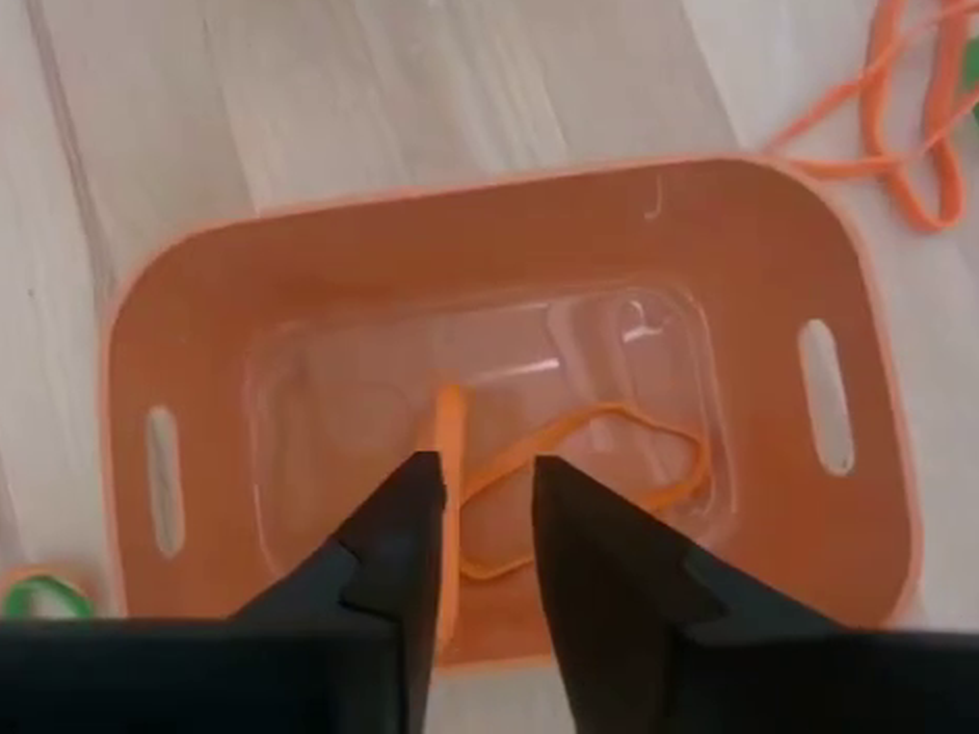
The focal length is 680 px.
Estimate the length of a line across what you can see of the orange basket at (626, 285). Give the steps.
Actual span ≈ 15.7 cm
Edge pixels: (104, 391), (894, 391)
Span in pixels = 894 - 104 = 790 px
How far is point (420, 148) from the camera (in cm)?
19.9
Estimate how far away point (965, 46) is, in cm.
19.2
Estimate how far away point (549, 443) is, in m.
0.184
